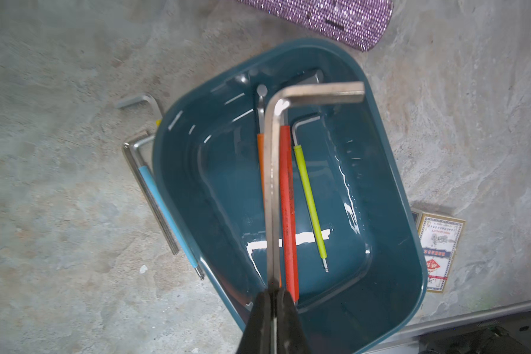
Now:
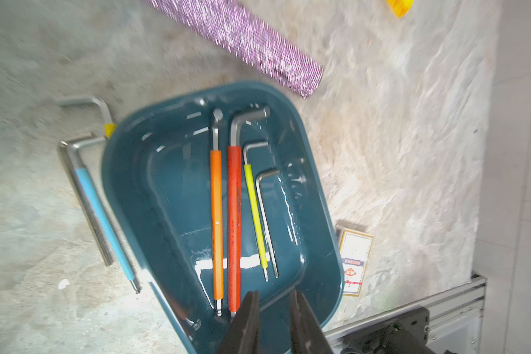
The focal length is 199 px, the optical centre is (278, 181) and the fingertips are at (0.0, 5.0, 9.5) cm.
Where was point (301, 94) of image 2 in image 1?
[361, 47]
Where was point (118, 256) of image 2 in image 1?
[182, 245]
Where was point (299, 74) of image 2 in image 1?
[359, 21]
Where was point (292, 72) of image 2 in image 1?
[349, 20]
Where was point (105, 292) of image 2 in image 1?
[176, 278]
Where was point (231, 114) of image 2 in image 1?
[276, 89]
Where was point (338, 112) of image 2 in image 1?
[412, 62]
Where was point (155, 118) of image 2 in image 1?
[197, 106]
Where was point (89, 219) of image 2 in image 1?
[155, 212]
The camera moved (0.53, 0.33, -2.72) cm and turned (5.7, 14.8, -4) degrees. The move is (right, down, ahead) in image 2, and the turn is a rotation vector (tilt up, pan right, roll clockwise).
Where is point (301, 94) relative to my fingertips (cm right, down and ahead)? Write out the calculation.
Match in image 1: (361, 47)
Lens distortion: small
Corrected for the turn = (361, 47) rotated by (-5.7, -14.8, 4) degrees = (310, 86)
Parallax in x = 310 − 301 = 9 px, too small to triangulate
Estimated depth ≈ 24.0 cm
Right of the camera ≈ 2.7 cm
Down from the camera ≈ -9.9 cm
Offset = (right, down, depth) − fingertips = (2.7, -9.9, 24.0) − (0.0, 5.0, 9.5) = (2.7, -14.9, 14.5) cm
Between the fingers? no
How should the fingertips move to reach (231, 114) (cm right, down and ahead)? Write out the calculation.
Match in image 1: (276, 89)
Lens distortion: small
Corrected for the turn = (276, 89) rotated by (-5.7, -14.8, 4) degrees = (230, 108)
Parallax in y = 108 − 114 = -6 px, too small to triangulate
Estimated depth ≈ 21.4 cm
Right of the camera ≈ -5.1 cm
Down from the camera ≈ -6.7 cm
Offset = (right, down, depth) − fingertips = (-5.1, -6.7, 21.4) − (0.0, 5.0, 9.5) = (-5.1, -11.7, 11.9) cm
Between the fingers? no
